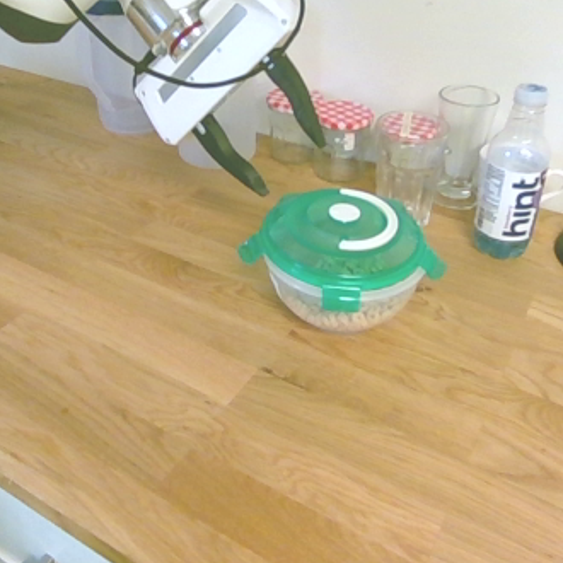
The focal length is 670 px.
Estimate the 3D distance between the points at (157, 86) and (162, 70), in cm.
2.0
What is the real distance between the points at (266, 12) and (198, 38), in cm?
8.3
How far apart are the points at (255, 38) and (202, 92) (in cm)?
8.4
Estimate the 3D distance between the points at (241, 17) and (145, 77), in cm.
13.5
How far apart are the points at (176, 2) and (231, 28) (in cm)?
5.7
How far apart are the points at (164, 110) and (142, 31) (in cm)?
8.5
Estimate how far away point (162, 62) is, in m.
0.686
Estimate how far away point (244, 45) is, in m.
0.633
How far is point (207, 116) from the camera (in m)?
0.689
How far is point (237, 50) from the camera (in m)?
0.639
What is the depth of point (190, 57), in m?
0.671
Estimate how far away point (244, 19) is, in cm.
62.6
